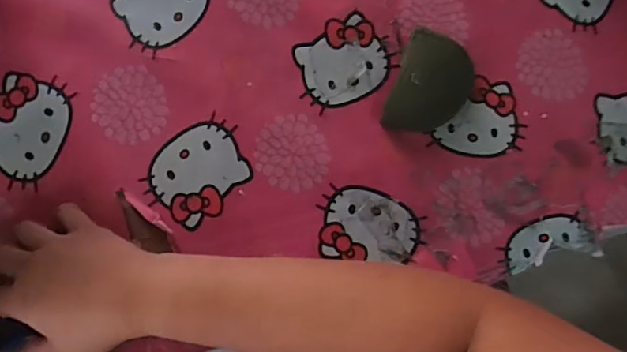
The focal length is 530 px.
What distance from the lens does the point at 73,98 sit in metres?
0.45

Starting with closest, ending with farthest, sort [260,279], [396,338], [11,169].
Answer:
[396,338], [260,279], [11,169]

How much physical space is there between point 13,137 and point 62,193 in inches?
2.52

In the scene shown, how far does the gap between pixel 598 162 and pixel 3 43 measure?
0.53 meters

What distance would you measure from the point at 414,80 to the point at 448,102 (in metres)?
0.04

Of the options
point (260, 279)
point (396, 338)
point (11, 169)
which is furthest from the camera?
point (11, 169)

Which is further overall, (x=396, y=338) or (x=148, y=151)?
(x=148, y=151)

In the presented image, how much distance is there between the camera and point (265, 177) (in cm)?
45.3

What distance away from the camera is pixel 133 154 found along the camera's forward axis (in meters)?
0.45

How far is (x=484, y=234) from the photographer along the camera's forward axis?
45.9 centimetres

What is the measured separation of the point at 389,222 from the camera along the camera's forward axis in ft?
1.49

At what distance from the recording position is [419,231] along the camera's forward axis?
1.491 ft

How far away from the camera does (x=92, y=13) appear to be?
18.15 inches

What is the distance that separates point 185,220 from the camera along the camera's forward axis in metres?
0.45

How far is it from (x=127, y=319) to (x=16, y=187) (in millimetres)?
183

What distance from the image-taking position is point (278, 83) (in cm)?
46.5

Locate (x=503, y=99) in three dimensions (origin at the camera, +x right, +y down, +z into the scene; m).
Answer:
(0.171, -0.068, 0.473)

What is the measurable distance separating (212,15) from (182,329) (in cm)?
27.6

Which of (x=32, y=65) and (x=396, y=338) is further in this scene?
(x=32, y=65)

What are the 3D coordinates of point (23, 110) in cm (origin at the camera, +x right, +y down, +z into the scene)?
(-24.5, -5.5, 44.4)

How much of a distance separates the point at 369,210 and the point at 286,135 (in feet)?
0.32

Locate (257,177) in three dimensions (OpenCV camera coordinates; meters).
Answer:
(-0.048, 0.002, 0.452)
